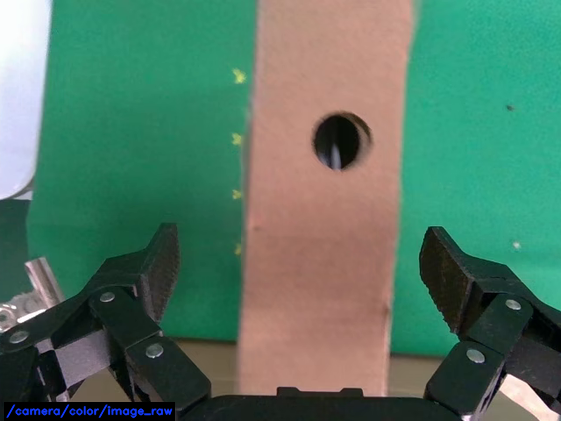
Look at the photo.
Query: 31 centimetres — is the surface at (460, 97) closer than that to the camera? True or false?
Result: false
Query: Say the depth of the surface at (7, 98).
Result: 39.2 centimetres
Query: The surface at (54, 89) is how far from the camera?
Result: 36.8 centimetres
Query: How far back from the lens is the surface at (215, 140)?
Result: 36.8 centimetres
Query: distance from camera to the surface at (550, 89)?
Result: 39.8 centimetres
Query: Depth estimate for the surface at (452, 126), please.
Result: 39.7 centimetres
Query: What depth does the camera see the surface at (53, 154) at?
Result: 36.8 centimetres
